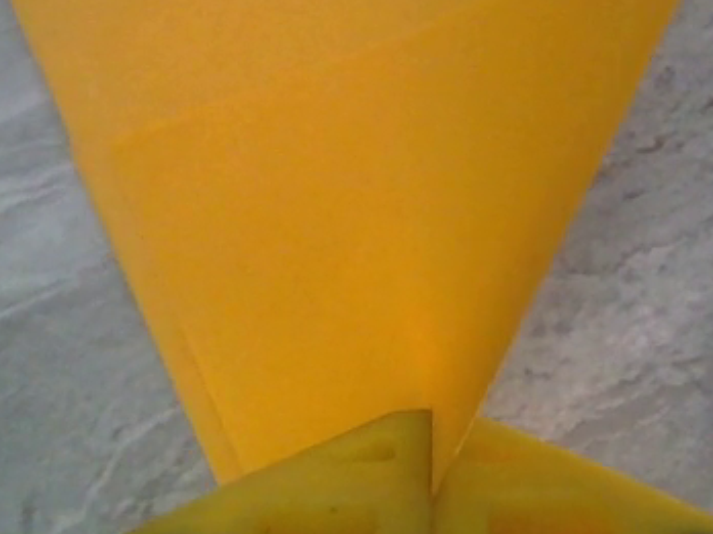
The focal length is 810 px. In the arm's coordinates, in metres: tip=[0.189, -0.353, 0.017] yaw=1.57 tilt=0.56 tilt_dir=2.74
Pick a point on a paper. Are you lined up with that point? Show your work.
Paper: pixel (363, 35)
Going straight down, the gripper lands at: (422, 452)
Gap right in the picture ~ -0.008 m
Gap up in the picture ~ 0.049 m
Picture right, in the arm's axes = (cos(yaw), sin(yaw)) = (cos(1.57), sin(1.57)) = (0.001, 1.000)
Picture up, in the arm's axes = (-sin(yaw), cos(yaw)) = (-1.000, 0.001)
Move = gap right * picture right + gap up * picture up = -0.008 * (0.001, 1.000) + 0.049 * (-1.000, 0.001) = (-0.049, -0.008) m
Target = tip + move = (0.189, -0.353) + (-0.049, -0.008) = (0.140, -0.361) m
Distance to move = sqrt((-0.049)**2 + (-0.008)**2) = 0.050 m
Lined up (within 0.02 m)? 0.050 >= 0.02, so no
